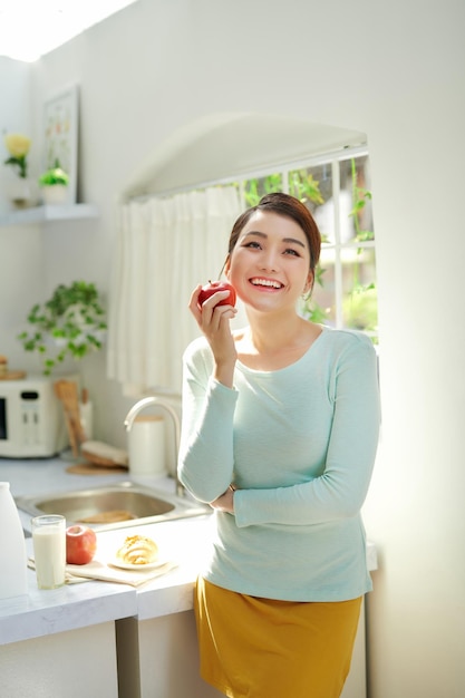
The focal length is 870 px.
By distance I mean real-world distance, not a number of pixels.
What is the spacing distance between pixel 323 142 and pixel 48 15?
1.10m

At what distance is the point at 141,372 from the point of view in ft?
10.7

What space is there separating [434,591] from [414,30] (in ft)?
4.35

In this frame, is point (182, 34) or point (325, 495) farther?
point (182, 34)

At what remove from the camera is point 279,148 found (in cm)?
267

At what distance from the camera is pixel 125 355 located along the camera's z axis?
335 cm

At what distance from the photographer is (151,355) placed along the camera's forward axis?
3.18 m

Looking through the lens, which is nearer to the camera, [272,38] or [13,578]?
[13,578]

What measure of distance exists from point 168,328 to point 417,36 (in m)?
1.46

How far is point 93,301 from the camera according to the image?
354 centimetres

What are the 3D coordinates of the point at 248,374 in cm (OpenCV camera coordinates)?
(3, 5, 187)

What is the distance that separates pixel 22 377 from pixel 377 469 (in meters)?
2.02

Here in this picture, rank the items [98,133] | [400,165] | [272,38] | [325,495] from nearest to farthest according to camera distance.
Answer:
[325,495] < [400,165] < [272,38] < [98,133]

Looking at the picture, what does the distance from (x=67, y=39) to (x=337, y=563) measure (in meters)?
2.43

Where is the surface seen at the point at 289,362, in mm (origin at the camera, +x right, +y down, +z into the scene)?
(120, 29, 1834)

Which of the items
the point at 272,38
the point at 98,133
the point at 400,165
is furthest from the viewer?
the point at 98,133

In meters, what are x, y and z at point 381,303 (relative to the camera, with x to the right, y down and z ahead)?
(0.37, -0.11, 2.16)

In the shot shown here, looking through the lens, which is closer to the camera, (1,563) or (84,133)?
(1,563)

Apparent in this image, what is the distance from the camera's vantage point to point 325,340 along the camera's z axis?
182 centimetres

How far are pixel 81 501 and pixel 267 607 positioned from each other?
4.54ft

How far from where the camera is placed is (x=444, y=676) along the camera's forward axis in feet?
6.82

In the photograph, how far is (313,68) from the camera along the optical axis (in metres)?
2.34

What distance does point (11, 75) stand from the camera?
3.99 m
